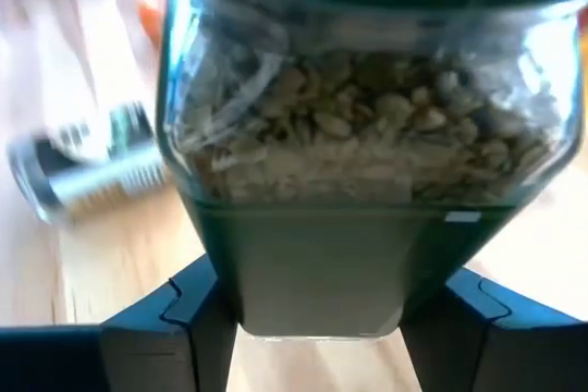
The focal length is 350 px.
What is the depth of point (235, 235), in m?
0.060
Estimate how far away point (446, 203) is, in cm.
5.4
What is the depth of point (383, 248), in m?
0.061
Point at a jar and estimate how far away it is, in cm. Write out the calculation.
Pixel: (370, 120)
Endpoints: (171, 168), (561, 168)
Apparent span = 561 − 171 = 390 px
True span ≈ 6.1 cm
Depth = focal length × true span / apparent span = 350 × 6.1 / 390 = 5.5 cm
